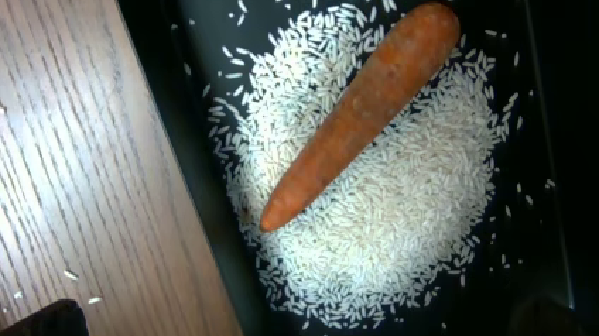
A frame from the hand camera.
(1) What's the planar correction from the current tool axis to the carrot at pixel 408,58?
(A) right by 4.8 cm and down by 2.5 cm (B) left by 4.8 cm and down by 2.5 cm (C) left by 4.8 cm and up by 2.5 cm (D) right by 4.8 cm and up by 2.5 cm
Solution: D
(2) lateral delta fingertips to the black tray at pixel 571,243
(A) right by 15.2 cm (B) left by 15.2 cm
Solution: A
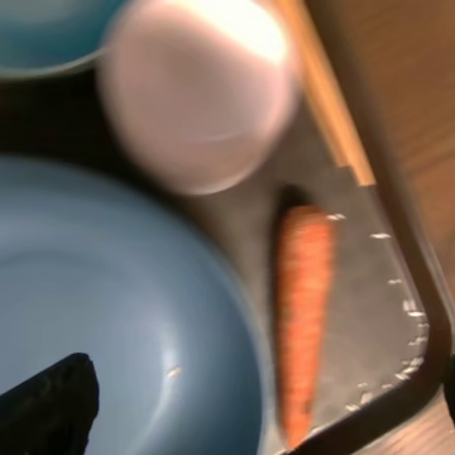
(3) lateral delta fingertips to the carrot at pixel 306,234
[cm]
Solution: Right by 1.8 cm
